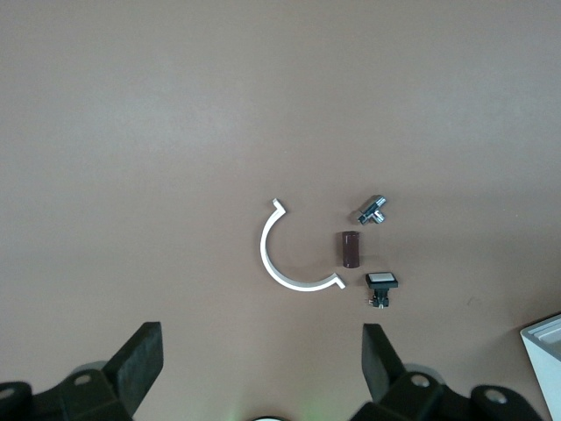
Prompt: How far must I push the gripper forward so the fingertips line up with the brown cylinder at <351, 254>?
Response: 42.4 cm

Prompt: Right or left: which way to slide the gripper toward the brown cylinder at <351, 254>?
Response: Right

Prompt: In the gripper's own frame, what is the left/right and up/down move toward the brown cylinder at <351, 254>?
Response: Right by 12.9 cm, down by 4.5 cm

